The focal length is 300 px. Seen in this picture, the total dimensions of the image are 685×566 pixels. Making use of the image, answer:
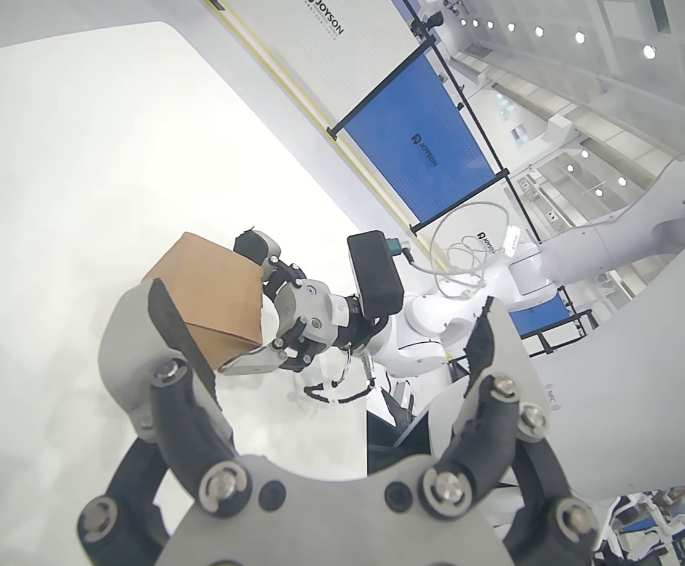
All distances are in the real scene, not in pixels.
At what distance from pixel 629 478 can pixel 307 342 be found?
1.432 feet

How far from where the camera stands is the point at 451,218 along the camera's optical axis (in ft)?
11.311

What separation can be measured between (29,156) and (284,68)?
2948 millimetres

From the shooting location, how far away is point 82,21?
1.165m

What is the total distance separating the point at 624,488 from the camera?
1.113 ft

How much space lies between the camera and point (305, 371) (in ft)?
1.283

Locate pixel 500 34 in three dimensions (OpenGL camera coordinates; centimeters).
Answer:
(307.9, 482.9, -550.4)

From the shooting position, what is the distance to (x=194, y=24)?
6.303 feet

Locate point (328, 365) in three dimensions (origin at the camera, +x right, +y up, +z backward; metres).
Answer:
(-0.021, -0.122, -0.432)

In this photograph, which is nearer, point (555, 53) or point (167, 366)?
point (167, 366)

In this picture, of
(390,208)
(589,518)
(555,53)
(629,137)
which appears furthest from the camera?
(555,53)

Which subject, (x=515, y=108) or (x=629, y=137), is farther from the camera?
(x=515, y=108)

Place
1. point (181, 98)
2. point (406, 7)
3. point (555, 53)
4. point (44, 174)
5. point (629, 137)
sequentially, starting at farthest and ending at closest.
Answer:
point (555, 53) > point (629, 137) > point (406, 7) > point (181, 98) > point (44, 174)

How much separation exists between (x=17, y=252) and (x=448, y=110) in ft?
10.292

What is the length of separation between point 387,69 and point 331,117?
25.14 inches

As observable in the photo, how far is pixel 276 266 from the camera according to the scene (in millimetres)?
306

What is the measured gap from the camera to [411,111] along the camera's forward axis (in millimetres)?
2703

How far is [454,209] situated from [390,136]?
1093 mm

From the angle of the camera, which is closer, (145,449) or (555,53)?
(145,449)

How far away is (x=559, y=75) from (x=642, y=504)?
21.853ft

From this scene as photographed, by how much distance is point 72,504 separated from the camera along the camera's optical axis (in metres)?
0.167

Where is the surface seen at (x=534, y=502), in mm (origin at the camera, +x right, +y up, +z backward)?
(47, -54, -68)

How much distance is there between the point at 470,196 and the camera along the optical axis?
3.208 m
